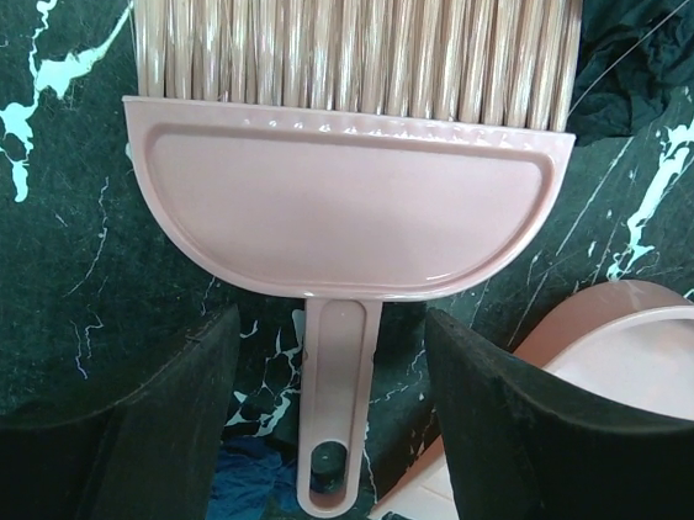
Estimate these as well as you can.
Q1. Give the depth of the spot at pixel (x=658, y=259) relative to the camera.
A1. 6.4 inches

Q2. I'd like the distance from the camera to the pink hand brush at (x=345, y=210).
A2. 5.3 inches

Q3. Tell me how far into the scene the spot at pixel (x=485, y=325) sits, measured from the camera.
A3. 6.4 inches

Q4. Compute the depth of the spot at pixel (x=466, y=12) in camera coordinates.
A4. 4.9 inches

